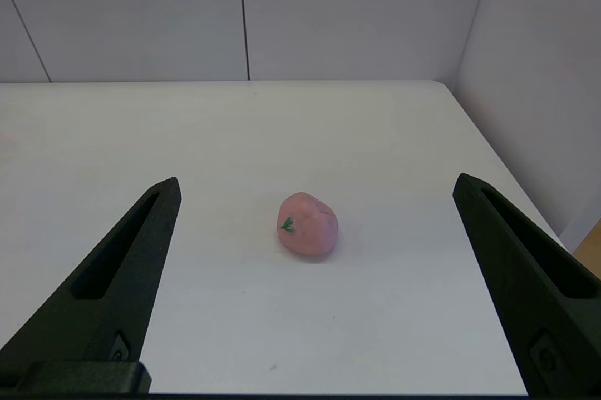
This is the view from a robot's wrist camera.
Test: the peach width greater than 2cm? -> yes
How far away from the viewer does the peach sit? I need it in cm. -> 30.7
